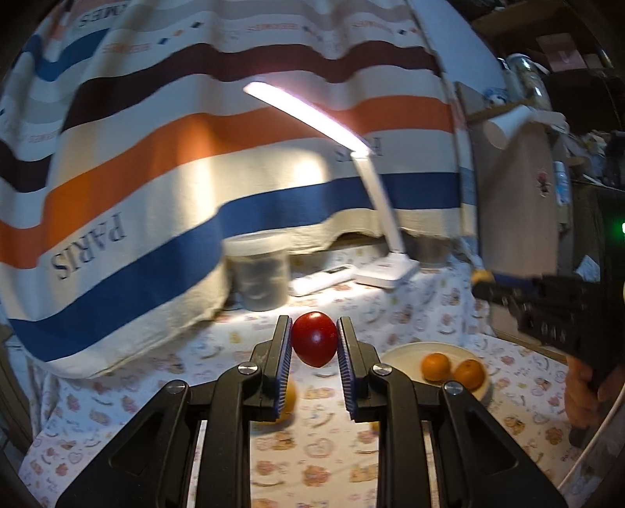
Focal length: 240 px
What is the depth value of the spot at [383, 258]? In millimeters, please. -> approx. 503 millimeters
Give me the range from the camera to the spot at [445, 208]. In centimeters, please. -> approx. 36.4 centimeters
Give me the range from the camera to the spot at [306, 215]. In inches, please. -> approx. 15.0 inches
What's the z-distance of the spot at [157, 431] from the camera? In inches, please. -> approx. 1.8 inches
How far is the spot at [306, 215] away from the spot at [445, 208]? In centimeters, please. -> approx. 24.3 centimeters
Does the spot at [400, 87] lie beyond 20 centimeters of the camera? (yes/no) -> yes
